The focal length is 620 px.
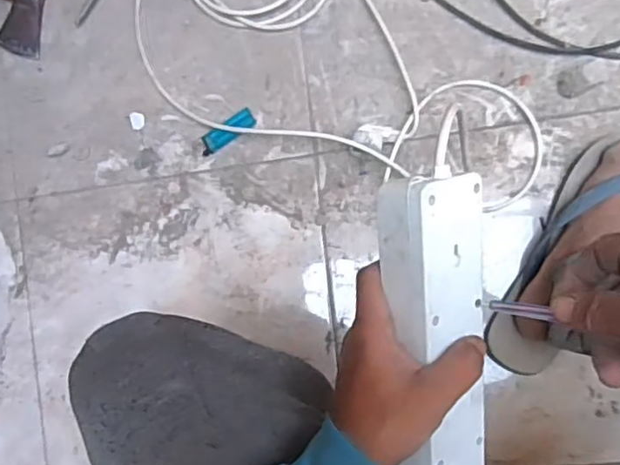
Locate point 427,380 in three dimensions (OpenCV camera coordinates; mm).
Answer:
(68, 88, 362)

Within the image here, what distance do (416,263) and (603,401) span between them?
0.47 meters

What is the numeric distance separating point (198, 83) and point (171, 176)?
11.9 centimetres

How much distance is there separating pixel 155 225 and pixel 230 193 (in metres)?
0.10

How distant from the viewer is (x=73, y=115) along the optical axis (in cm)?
81.4

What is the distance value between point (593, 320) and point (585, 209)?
390 millimetres

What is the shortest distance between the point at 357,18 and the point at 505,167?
0.25m

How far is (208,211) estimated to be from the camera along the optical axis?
30.90 inches

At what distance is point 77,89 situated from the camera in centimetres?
81.9

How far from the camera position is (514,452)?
718 millimetres

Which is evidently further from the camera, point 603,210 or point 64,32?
point 64,32

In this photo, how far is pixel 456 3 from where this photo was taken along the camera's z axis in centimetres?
76.9

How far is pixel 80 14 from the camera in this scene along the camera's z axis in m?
0.82

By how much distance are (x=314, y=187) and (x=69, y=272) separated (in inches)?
13.27

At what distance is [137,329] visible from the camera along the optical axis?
413 mm

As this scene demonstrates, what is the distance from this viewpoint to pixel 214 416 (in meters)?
0.41

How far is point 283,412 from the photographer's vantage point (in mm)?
429

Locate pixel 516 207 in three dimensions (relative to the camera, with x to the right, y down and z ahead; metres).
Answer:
(0.235, -0.023, 0.740)

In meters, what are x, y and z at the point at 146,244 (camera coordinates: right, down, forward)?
(-0.210, 0.019, 0.789)
